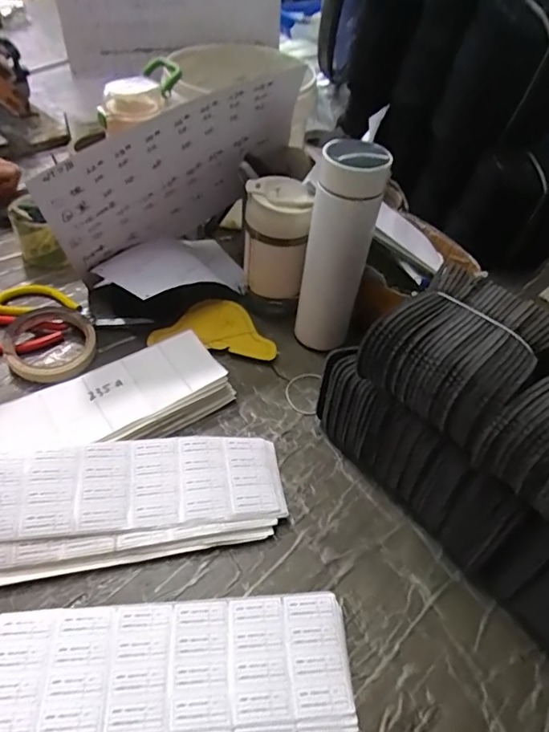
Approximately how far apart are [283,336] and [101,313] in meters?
0.22

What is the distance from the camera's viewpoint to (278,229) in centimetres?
53.8

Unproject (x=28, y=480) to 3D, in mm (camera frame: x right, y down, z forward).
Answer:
(-206, 96, 413)

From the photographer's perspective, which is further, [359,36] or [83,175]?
[359,36]

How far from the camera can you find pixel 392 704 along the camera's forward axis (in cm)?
35.2

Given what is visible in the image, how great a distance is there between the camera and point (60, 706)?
33.1 cm

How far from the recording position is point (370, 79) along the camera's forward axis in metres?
0.76

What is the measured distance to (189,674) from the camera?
1.154 feet

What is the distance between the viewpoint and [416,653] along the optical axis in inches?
14.79

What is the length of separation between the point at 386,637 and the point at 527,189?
1.858ft

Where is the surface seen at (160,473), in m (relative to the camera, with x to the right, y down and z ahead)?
(-0.102, 0.097, 0.442)

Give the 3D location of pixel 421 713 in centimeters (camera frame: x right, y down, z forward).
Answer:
(10.4, 24.6, 34.9)

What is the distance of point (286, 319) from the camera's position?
0.63m

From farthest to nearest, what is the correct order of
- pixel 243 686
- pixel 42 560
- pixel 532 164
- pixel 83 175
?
pixel 532 164, pixel 83 175, pixel 42 560, pixel 243 686

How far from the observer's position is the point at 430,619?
0.39 metres

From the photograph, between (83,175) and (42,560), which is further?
(83,175)

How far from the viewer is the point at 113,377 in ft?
1.67

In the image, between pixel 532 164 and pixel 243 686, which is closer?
pixel 243 686

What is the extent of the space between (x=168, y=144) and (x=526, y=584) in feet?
1.73

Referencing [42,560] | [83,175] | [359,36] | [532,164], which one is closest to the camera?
[42,560]

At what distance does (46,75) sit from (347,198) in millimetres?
922

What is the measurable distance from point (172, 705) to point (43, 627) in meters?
0.11

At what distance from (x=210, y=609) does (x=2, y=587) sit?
0.16 m
